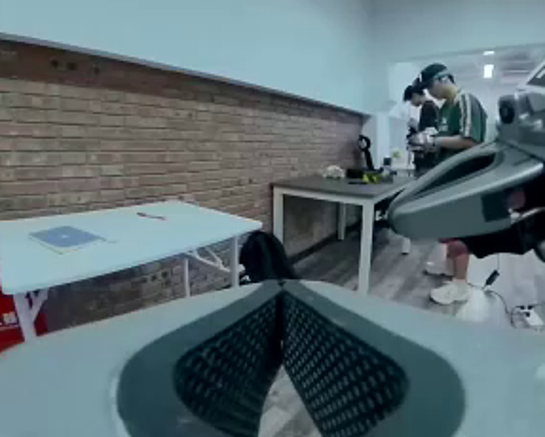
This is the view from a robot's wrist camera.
Work out how far the notebook at pixel <69, 238> is from the desk at pixel <137, 227>. Report lengths in cm.
Answer: 24.0 centimetres
Need depth of the desk at pixel <137, 227> from the camera. Report lengths in cm.
Answer: Maybe 98.2 centimetres.
I'm trying to tell which is farther from the camera, the notebook at pixel <69, 238> or pixel <488, 73>.
Answer: Pixel <488, 73> sits farther back.
